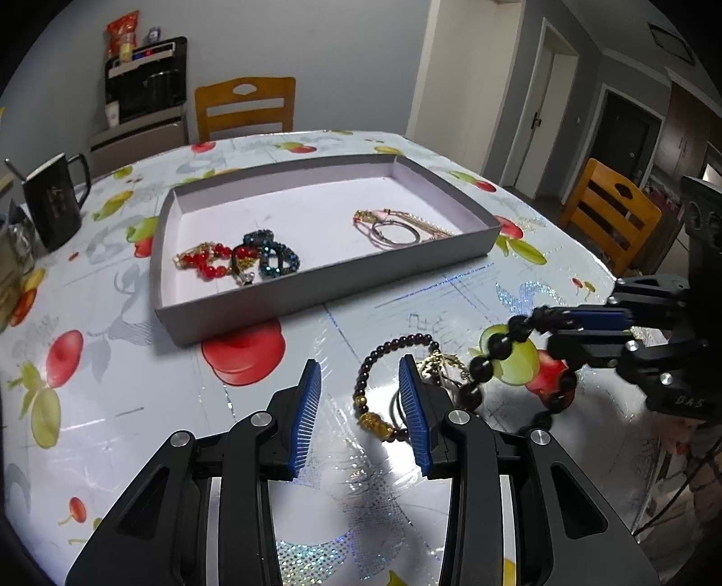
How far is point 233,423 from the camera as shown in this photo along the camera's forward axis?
0.12 metres

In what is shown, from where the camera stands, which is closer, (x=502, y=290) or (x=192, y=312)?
(x=192, y=312)

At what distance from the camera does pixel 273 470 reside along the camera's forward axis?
6.4 centimetres

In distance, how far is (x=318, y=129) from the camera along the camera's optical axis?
128.1 cm

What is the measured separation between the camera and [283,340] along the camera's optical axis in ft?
0.55

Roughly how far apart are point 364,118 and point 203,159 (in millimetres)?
1274

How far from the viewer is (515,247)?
11.41 inches

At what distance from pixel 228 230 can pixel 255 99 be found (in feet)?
3.30

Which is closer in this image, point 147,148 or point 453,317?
point 453,317

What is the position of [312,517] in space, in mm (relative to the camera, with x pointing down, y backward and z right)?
(101, -98, -22)

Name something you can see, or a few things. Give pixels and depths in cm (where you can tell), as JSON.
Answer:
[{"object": "grey tray", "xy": [316, 289], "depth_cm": 17.5}, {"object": "gold chain", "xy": [440, 363]}, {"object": "black mug", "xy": [54, 199]}]

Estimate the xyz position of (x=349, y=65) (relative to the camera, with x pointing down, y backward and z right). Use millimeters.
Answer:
(-1215, -1073, -65)

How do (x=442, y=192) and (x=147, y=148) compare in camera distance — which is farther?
(x=147, y=148)

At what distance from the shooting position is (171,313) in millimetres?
129

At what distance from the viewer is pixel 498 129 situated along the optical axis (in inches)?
71.65

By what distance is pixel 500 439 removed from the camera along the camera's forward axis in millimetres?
71

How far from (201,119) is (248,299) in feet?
3.57

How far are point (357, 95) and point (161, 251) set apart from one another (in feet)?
4.95
